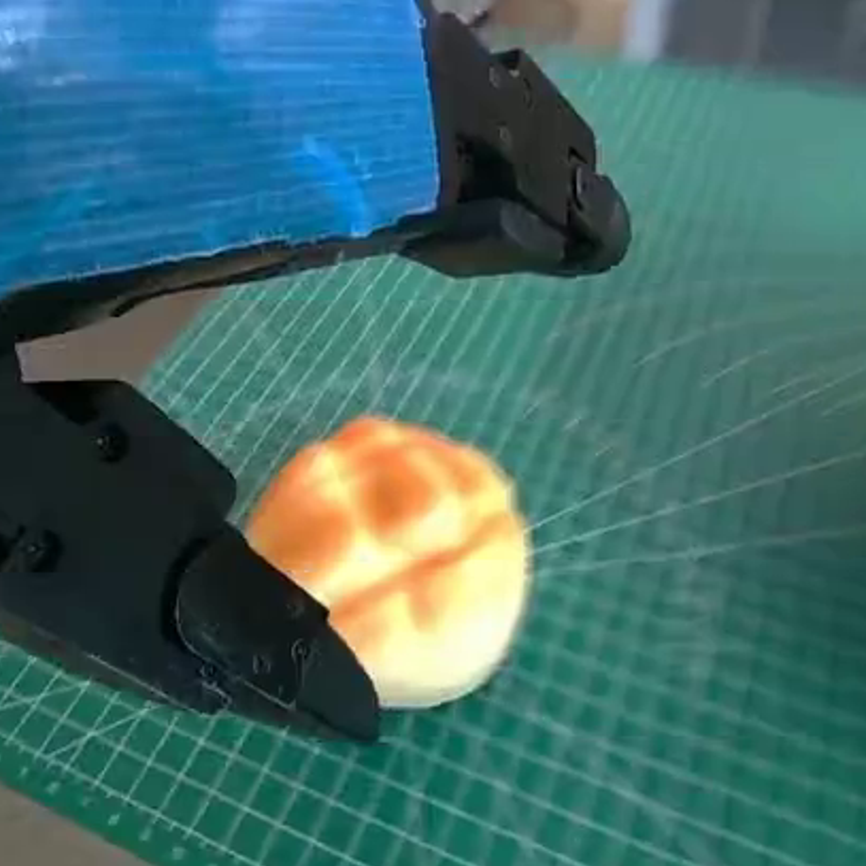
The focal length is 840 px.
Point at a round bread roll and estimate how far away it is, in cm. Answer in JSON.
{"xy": [390, 518], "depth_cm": 20.3}
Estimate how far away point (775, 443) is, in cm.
28.0
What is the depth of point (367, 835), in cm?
20.1
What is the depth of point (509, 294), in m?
0.336
